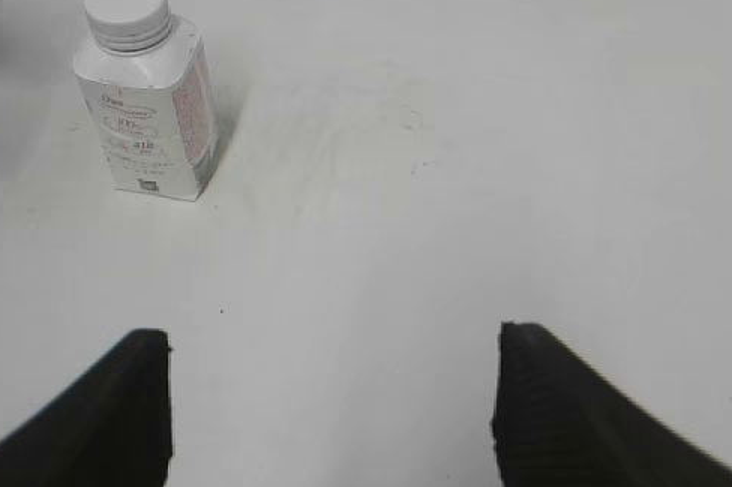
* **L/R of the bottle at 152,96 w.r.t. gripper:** Left.
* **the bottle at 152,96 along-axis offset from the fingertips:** 26.5 cm.
